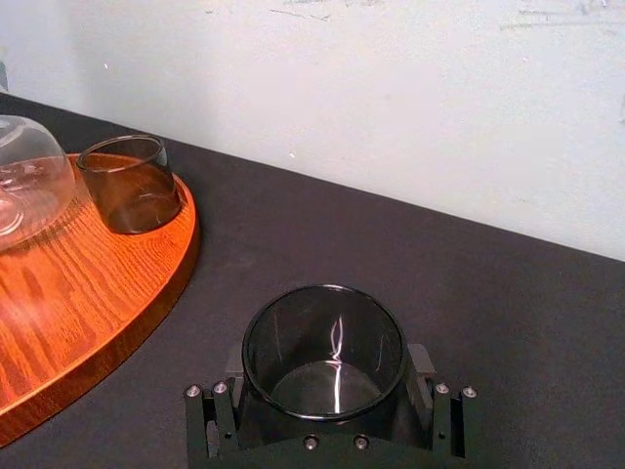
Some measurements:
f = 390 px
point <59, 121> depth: 23in.
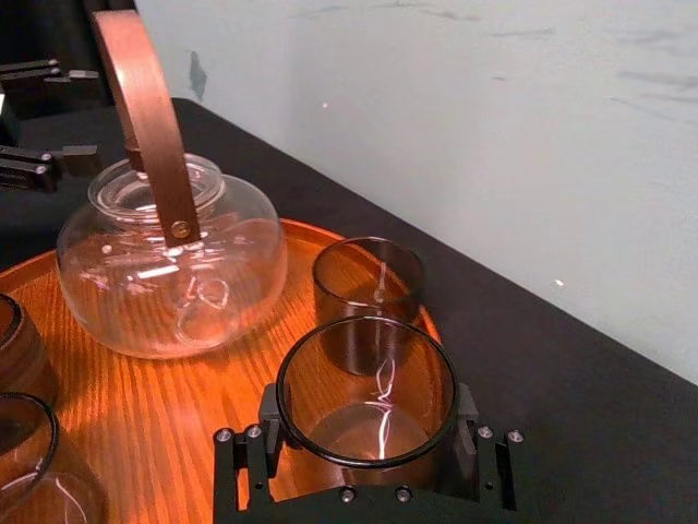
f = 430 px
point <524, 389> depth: 10in.
